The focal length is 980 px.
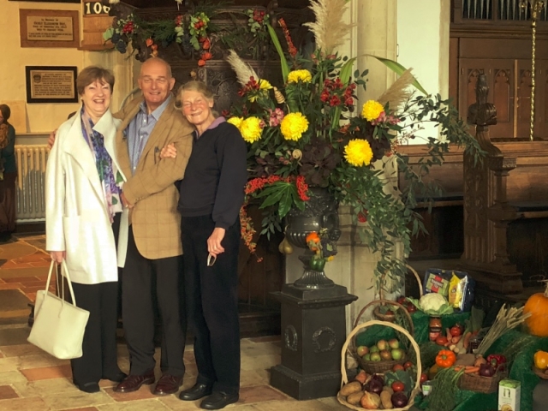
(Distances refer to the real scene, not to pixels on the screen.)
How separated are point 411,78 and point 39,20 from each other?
7.62 metres

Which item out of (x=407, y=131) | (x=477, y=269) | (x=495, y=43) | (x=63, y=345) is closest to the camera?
(x=63, y=345)

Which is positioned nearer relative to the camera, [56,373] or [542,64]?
[56,373]

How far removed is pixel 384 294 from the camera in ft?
18.1

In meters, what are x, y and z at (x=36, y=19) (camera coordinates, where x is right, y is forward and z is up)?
(-2.78, 11.43, 2.18)

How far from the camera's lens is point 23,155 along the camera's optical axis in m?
11.3

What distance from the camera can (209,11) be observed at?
5.84m

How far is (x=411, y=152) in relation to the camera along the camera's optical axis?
22.4 ft

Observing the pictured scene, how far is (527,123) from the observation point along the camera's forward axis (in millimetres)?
9234

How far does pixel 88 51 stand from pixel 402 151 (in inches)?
157

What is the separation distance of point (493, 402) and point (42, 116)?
8267mm

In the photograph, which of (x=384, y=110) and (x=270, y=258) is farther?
(x=270, y=258)

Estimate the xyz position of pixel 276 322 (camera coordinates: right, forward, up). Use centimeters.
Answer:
(2, 625, -75)

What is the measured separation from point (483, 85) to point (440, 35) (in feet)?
7.40

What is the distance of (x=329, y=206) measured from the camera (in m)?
5.00

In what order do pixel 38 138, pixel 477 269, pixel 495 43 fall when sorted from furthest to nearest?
pixel 38 138 → pixel 495 43 → pixel 477 269

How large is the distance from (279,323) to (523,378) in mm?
2067

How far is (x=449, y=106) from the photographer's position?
515 cm

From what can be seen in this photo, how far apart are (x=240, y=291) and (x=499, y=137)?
3.48m

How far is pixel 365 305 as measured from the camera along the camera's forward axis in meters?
5.69

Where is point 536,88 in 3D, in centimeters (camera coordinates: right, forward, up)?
(251, 931, 112)

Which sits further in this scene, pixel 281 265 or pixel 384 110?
pixel 281 265

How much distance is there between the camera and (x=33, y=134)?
11.4 meters
